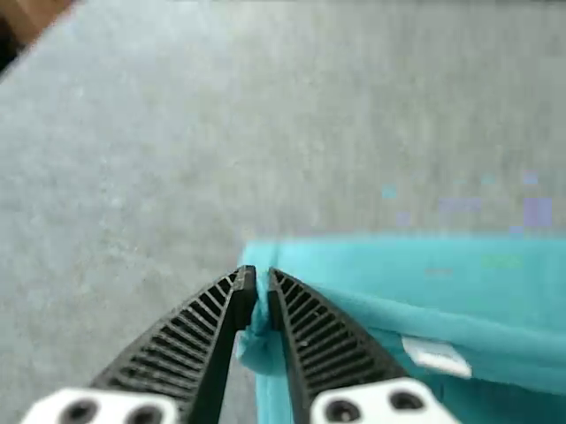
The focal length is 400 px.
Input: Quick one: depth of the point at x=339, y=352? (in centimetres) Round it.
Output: 9 centimetres from the camera.
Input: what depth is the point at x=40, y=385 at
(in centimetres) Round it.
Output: 23 centimetres or so.
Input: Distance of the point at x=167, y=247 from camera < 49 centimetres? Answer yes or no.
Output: yes
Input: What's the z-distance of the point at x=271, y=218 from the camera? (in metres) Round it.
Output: Around 0.25 metres.
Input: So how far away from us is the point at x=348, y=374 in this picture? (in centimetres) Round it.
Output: I'd estimate 8 centimetres.
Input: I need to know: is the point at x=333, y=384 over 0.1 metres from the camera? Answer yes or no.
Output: no
